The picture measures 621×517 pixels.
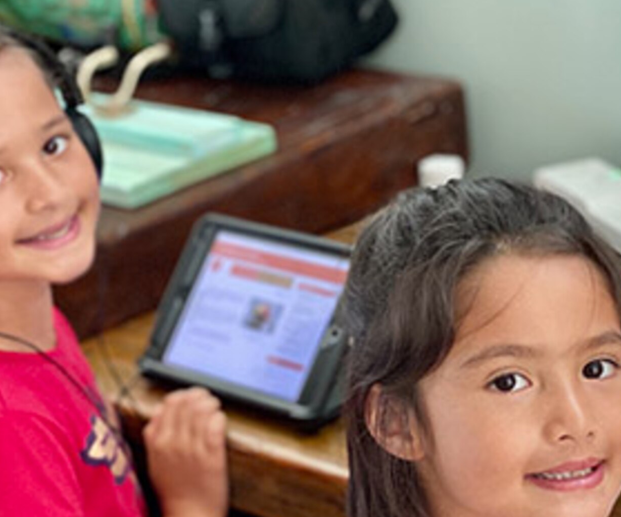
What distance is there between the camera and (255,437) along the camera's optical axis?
1.34 meters

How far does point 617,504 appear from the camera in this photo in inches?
45.8

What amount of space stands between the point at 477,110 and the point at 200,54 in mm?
363

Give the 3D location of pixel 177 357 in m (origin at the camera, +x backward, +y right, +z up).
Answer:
(-1.44, -0.13, -0.09)

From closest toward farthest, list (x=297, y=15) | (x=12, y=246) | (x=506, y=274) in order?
(x=506, y=274) → (x=12, y=246) → (x=297, y=15)

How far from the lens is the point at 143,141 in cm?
172

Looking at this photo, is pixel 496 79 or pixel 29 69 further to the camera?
pixel 496 79

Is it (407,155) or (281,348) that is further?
(407,155)

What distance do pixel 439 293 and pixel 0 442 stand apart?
0.44 meters

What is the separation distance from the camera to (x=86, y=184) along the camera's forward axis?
134 cm

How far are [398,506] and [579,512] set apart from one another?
14 centimetres

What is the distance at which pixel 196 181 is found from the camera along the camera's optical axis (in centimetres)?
166

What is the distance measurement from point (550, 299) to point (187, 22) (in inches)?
41.1

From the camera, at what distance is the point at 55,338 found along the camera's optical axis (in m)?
1.37

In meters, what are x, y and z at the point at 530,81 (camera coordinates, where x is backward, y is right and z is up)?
(-1.87, 0.27, 0.22)

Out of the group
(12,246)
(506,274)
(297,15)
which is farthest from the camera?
(297,15)

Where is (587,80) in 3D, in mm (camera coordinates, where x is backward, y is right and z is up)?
(-1802, 331, 213)

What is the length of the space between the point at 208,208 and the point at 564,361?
732 mm

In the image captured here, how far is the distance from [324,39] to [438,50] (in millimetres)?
162

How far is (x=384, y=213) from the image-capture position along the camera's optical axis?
102 centimetres

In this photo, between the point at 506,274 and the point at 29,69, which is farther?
the point at 29,69

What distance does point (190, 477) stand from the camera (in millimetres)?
1360

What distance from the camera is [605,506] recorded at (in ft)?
3.16
